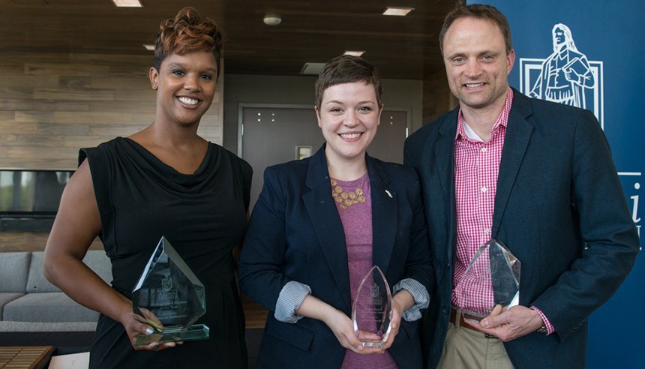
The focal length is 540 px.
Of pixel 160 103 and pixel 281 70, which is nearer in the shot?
pixel 160 103

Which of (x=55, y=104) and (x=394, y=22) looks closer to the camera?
(x=394, y=22)

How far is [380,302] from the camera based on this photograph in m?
1.39

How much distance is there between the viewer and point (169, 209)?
1.45m

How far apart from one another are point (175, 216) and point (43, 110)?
218 inches

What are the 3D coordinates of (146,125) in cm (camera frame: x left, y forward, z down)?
(200, 618, -67)

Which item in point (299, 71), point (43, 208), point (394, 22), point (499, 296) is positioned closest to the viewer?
point (499, 296)

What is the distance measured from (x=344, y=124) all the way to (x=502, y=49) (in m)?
0.59

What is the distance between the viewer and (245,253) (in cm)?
158

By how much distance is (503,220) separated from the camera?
1.65 metres

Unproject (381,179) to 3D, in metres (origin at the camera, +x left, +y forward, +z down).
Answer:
(-0.18, 1.66, -0.01)

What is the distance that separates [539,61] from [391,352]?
139cm

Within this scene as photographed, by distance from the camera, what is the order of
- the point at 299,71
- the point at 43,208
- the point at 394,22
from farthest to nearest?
the point at 299,71, the point at 43,208, the point at 394,22

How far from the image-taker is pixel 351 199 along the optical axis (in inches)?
63.7

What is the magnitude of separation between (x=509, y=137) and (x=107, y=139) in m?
5.51

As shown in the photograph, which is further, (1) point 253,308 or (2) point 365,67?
(1) point 253,308

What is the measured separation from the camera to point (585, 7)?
228 centimetres

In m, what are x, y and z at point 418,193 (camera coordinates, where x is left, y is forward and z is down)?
(-0.30, 1.73, 0.03)

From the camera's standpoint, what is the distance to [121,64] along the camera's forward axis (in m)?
6.26

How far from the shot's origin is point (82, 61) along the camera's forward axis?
6.24 m

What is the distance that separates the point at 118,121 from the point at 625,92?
5.33 metres

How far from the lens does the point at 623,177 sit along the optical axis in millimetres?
2291

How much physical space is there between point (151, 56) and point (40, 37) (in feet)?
3.77
